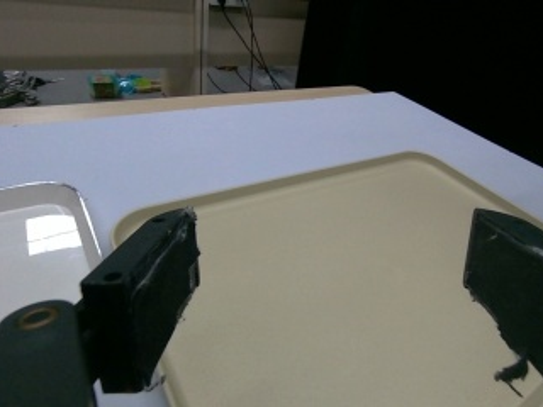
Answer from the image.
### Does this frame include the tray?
yes

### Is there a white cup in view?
no

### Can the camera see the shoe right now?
no

